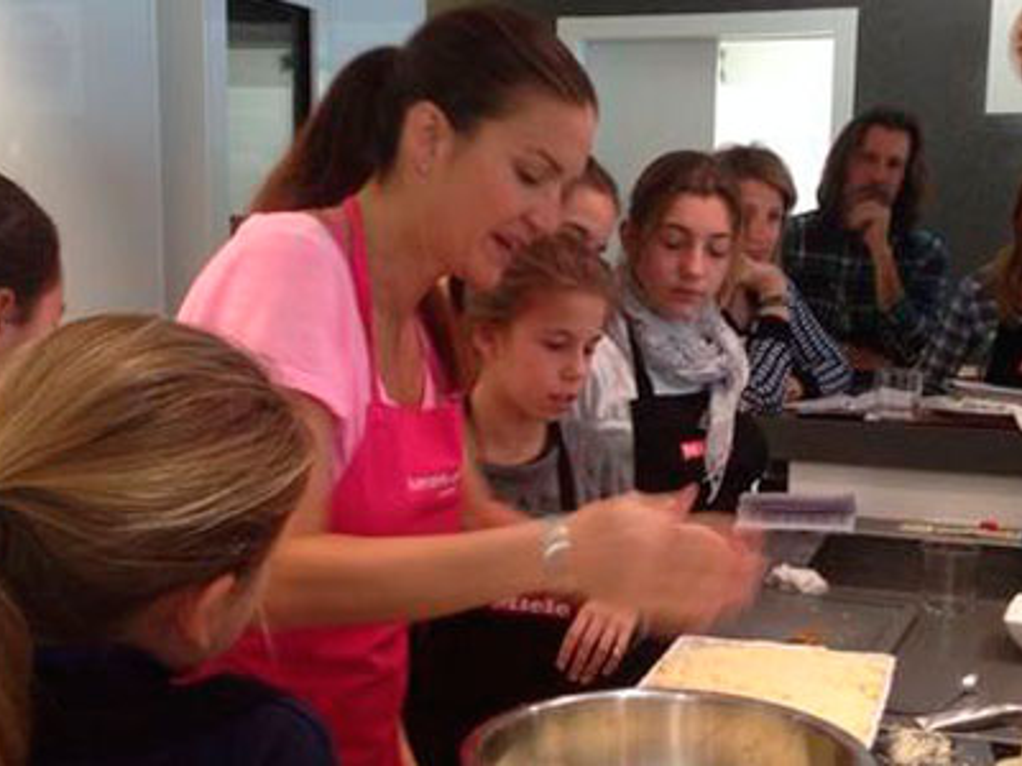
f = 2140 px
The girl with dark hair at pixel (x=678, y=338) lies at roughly 3.0 m from the camera.
